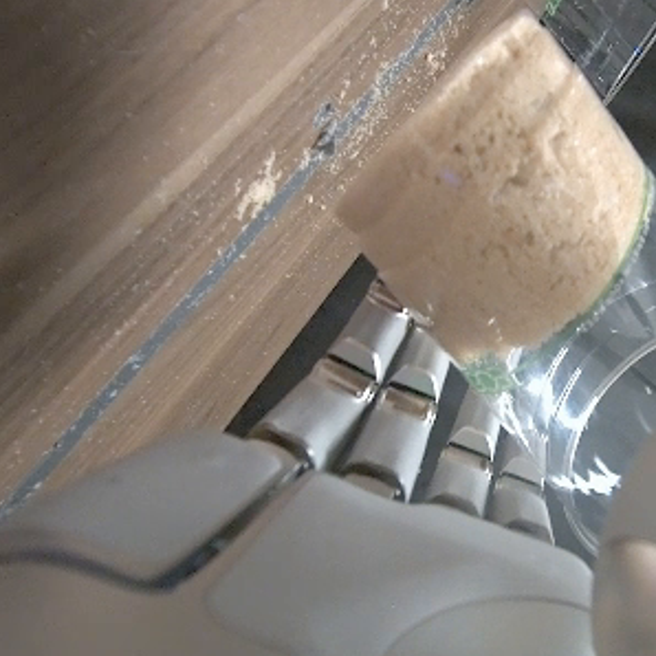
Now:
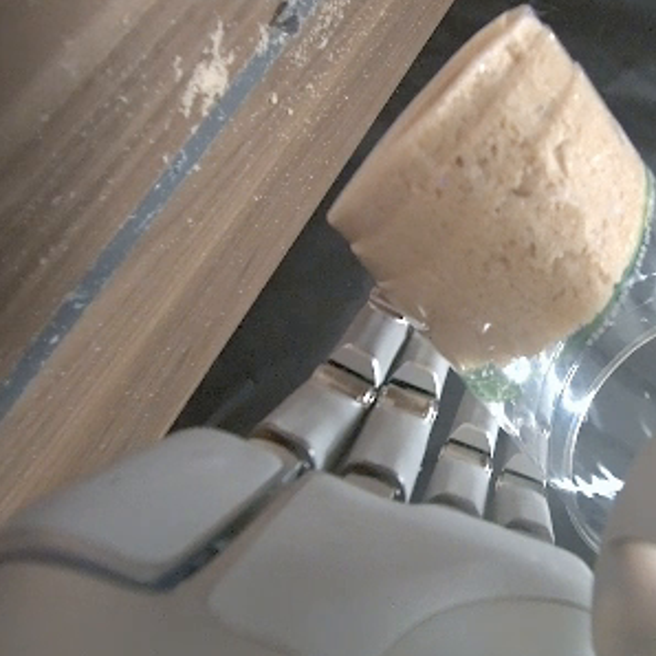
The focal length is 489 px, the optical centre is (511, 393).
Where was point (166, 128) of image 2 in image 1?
[222, 230]
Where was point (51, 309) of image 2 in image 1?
[115, 369]
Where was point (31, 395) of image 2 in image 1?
[87, 439]
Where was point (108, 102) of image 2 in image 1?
[184, 216]
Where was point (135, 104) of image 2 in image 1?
[203, 215]
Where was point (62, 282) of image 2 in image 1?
[127, 349]
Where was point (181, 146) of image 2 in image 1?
[232, 241]
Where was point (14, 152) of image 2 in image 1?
[113, 256]
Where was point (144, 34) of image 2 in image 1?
[216, 167]
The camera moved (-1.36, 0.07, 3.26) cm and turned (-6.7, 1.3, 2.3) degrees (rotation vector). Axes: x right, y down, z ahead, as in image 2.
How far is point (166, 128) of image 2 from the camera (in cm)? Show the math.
Same point in image 1: (222, 230)
Lens distortion: small, but non-square pixels can throw off triangulation
Depth ≈ 18.6 cm
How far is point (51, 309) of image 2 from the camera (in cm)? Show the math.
Same point in image 1: (115, 369)
Lens distortion: small
Without the rotation = (115, 369) rotated by (6.7, -1.3, -2.3) degrees = (90, 327)
Disparity in x = 90 − 51 = 39 px
Pixels from centre = 90 − 511 = -421 px
Depth = (focal length × move right − pixels from centre × move ahead) / disparity = (489 × (-1.36) − (-421) × 3.26) / 39 = (-665.04 − (-1372.46)) / 39 = 707.42 / 39 = 18.1 cm
